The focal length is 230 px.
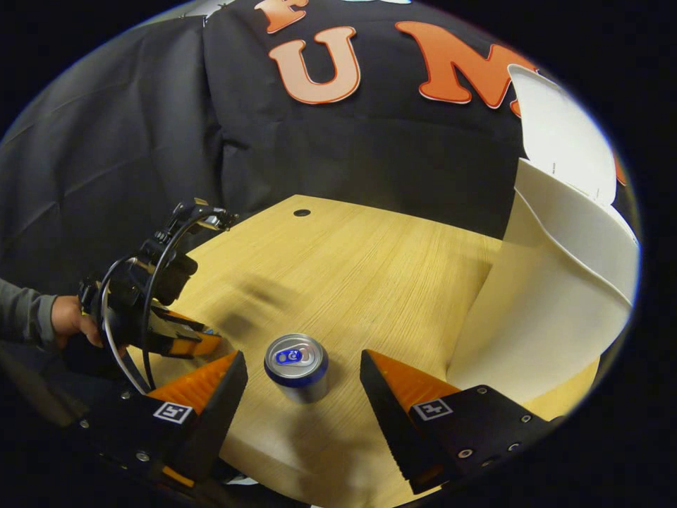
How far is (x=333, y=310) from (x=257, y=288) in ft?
0.499

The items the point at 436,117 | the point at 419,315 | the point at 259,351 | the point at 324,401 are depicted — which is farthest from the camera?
the point at 436,117

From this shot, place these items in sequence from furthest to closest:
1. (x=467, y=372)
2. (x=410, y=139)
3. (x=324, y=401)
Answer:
(x=410, y=139) > (x=324, y=401) > (x=467, y=372)

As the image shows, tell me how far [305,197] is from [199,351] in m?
0.686

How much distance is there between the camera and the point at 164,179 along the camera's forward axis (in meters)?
0.571

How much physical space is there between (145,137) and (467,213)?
39.49 inches

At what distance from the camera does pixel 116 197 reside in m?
0.481

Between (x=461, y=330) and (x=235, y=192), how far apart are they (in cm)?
76.4

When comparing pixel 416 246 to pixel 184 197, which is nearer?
pixel 416 246

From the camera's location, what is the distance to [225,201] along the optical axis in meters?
0.696

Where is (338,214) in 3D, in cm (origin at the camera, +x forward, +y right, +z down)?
(65.2, 0.3, -12.9)

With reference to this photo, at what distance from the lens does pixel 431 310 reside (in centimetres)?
33.9

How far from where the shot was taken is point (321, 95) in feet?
1.534

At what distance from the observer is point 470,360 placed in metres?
0.195

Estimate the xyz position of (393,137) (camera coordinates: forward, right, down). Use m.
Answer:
(0.477, 0.149, -0.320)

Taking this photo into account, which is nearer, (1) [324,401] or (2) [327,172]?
(1) [324,401]

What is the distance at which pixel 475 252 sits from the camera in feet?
1.507

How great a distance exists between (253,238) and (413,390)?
0.550 metres

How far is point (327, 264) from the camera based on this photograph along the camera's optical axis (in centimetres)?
45.7

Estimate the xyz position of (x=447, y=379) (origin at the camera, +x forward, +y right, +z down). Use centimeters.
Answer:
(22.5, 15.2, 17.9)

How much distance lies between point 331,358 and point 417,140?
1.742ft

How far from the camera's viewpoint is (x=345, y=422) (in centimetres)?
19.3

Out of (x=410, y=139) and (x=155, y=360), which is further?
(x=410, y=139)
